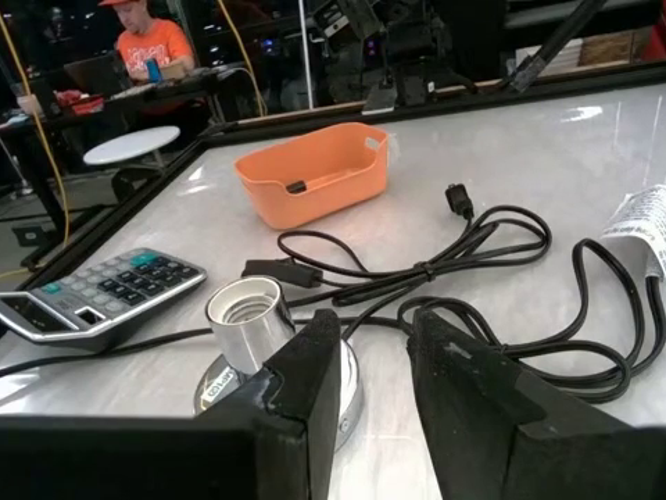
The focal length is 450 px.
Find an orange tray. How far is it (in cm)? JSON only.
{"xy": [329, 161], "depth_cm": 53.6}
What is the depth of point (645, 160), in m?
0.436
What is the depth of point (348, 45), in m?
0.555
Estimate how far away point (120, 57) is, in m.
2.103
